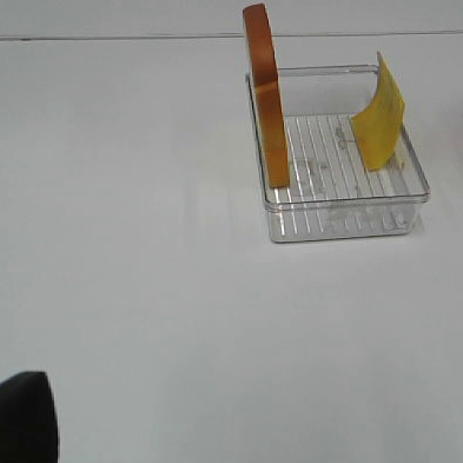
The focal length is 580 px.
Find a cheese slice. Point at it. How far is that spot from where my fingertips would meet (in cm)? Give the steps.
Where the fingertips would meet: pixel (288, 408), depth ~ 12.1 cm
Cheese slice: pixel (376, 125), depth ~ 53.2 cm
Ahead = object depth - fingertip depth = 53.2 - 12.1 = 41.1 cm
Right of the fingertips ~ 8.0 cm
Down from the fingertips ~ -15.1 cm
Total distance = sqrt(ahead**2 + right**2 + down**2) = sqrt(41.1**2 + 8.0**2 + (-15.1)**2) = 44.5 cm
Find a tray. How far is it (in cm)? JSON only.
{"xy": [355, 199], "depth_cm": 44.5}
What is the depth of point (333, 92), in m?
0.583
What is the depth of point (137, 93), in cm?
61.0
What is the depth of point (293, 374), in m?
0.396
